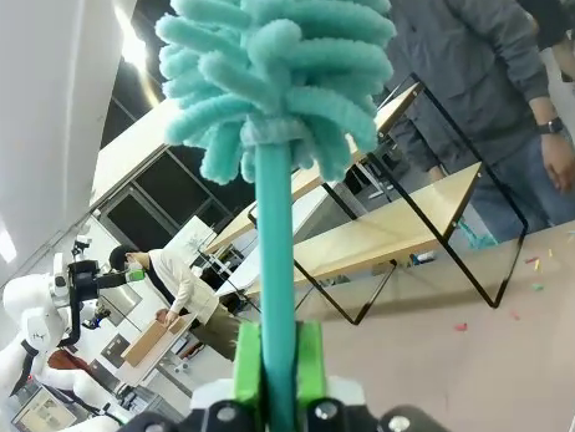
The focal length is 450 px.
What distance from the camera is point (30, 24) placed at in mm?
2060

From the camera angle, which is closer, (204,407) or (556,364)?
(204,407)

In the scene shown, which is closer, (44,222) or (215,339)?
(215,339)

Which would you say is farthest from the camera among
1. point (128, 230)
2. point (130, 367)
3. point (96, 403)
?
point (128, 230)

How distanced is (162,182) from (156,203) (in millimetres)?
354

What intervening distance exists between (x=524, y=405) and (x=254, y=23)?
1.798ft

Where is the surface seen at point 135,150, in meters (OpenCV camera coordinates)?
(-2.351, -1.031, 6.679)

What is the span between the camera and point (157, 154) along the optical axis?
22.766 feet

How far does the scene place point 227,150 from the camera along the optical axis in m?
0.125

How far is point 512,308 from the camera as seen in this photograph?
63.0 cm

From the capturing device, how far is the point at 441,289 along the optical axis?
33.18 inches

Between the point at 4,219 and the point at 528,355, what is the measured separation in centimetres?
442.3

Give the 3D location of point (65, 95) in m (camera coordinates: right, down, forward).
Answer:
(-1.689, -0.935, 3.089)

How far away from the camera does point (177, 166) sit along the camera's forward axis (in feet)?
23.187

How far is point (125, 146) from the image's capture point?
261.26 inches

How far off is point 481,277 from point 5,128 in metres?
3.051

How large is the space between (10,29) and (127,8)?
3.611ft

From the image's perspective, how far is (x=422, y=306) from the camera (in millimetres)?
846

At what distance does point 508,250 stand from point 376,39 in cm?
75.4

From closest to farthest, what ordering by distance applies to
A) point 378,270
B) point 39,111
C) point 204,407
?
point 204,407 < point 378,270 < point 39,111

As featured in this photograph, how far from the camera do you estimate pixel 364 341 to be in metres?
0.922

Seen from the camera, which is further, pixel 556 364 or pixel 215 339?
pixel 215 339

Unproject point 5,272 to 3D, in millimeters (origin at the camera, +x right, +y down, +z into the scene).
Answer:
(-3485, 676, 4817)
